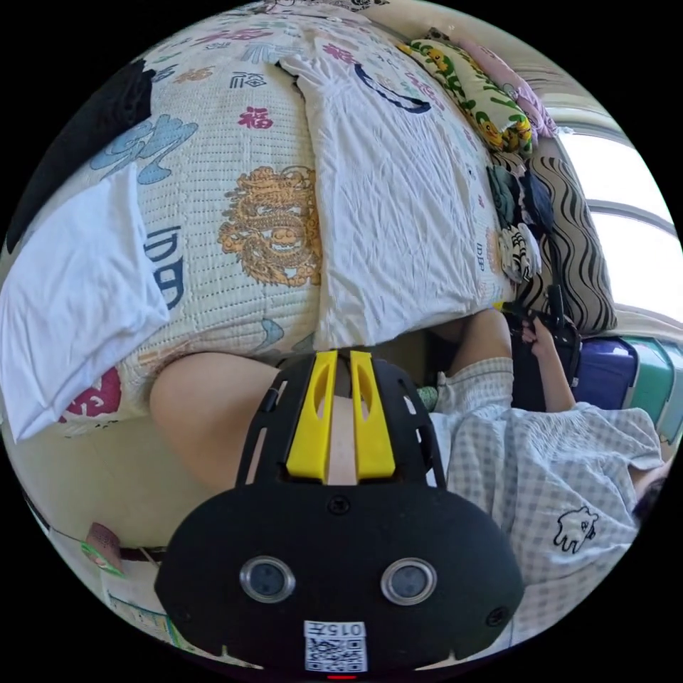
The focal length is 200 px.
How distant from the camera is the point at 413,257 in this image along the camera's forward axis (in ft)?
1.087

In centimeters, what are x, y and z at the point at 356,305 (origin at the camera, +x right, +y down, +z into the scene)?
(1.9, -6.2, 28.4)

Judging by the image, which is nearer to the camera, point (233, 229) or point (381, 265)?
point (233, 229)

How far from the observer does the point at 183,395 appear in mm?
155

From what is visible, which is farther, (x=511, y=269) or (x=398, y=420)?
(x=511, y=269)

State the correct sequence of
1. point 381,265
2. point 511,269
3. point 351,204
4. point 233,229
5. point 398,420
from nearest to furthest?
1. point 398,420
2. point 233,229
3. point 351,204
4. point 381,265
5. point 511,269

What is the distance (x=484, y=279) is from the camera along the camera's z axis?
1.740ft

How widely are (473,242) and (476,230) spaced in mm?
66

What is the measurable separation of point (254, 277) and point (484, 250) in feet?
2.346

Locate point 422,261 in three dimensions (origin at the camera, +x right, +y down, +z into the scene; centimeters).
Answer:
(15.2, -16.8, 34.6)

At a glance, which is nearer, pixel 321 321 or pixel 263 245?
pixel 263 245

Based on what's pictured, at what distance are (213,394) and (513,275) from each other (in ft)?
3.761

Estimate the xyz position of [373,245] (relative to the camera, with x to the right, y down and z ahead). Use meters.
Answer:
(0.045, -0.158, 0.279)

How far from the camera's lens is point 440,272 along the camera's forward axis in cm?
38.5

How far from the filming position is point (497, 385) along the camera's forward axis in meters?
0.440

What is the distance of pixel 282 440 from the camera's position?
69 millimetres

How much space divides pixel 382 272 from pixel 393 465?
288mm

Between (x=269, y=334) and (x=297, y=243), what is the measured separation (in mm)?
114

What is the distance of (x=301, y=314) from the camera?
0.785 feet

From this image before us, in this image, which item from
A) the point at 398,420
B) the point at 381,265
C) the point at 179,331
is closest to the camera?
the point at 398,420

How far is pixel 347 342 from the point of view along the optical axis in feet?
0.956

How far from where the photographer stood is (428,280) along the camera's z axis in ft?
1.201

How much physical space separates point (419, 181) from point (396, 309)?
29.3 centimetres
